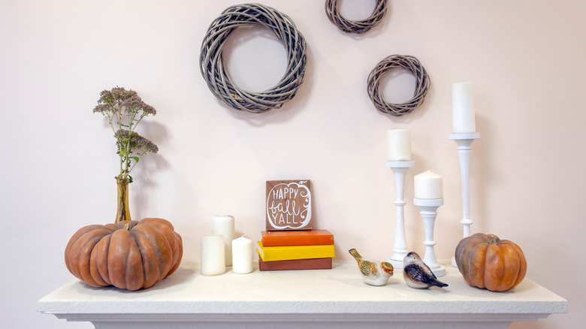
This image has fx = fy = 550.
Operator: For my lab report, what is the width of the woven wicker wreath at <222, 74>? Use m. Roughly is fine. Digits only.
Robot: 0.3
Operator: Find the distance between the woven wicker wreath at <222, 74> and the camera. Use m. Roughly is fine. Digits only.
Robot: 1.6
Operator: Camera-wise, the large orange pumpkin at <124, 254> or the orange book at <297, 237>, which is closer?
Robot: large orange pumpkin
